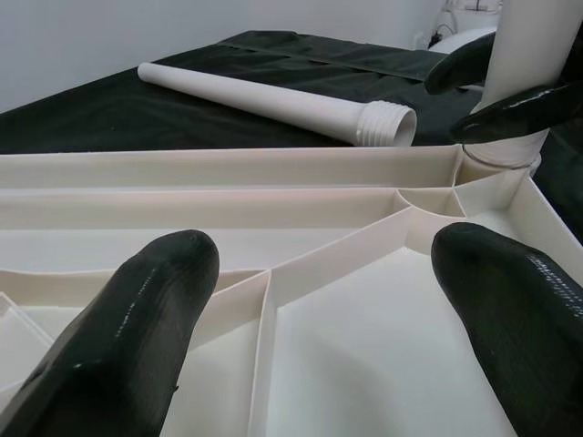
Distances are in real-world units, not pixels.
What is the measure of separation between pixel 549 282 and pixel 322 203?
151 millimetres

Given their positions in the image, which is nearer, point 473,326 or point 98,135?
point 473,326

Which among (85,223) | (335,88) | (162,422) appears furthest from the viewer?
(335,88)

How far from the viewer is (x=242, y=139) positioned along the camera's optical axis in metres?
0.335

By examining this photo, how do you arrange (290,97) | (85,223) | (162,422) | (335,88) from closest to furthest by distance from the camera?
(162,422) < (85,223) < (290,97) < (335,88)

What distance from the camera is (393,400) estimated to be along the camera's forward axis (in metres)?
0.129

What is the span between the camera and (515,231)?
20.9 centimetres

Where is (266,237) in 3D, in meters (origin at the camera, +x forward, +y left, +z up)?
(0.215, 0.013, -0.009)

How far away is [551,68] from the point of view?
0.575 ft

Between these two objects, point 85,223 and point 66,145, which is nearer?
point 85,223

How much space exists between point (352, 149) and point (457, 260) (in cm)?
15.7

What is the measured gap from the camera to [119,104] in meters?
0.401

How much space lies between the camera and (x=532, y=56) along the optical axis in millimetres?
174

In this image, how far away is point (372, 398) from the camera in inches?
5.19

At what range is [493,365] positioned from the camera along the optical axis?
76 mm

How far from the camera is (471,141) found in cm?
20.9

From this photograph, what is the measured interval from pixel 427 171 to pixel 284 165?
0.095 meters

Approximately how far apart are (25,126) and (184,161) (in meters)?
0.237

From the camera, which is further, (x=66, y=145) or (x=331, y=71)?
(x=331, y=71)

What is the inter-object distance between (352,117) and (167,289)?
24.5 centimetres

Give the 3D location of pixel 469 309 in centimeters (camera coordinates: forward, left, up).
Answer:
(8.5, -4.3, -2.0)

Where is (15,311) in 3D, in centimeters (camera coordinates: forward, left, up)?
(17.7, 13.2, -4.3)
